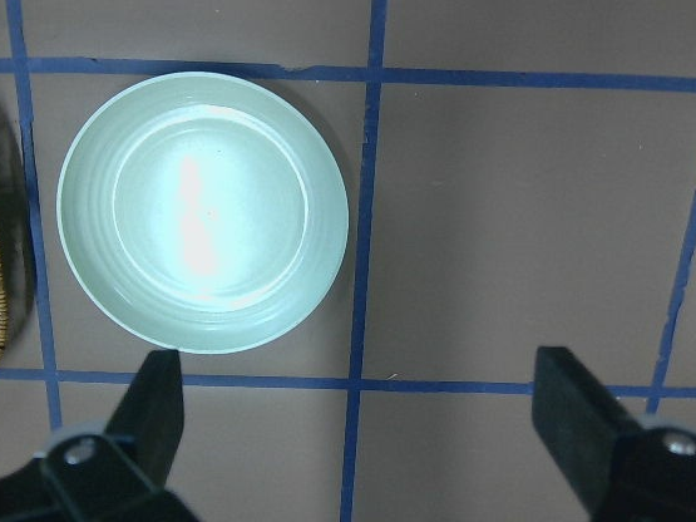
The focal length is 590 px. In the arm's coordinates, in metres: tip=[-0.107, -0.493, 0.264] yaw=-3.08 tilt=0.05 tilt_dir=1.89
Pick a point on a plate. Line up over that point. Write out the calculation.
Plate: pixel (202, 215)
Going straight down, the gripper lands at: (334, 184)
Gap right in the image ≈ -0.094 m
Gap up in the image ≈ -0.023 m
Image right, in the arm's axes = (cos(yaw), sin(yaw)) = (cos(-3.08), sin(-3.08)) = (-0.998, -0.062)
Image up, in the arm's axes = (-sin(yaw), cos(yaw)) = (0.062, -0.998)
Move = gap right × image right + gap up × image up = -0.094 × (-0.998, -0.062) + (-0.023) × (0.062, -0.998) = (0.092, 0.029) m
Target = tip + move = (-0.107, -0.493) + (0.092, 0.029) = (-0.015, -0.464) m
Distance to move = √(0.092² + 0.029²) = 0.096 m
Lined up before moving (within 0.02 m)? 0.096 ≥ 0.02, so no
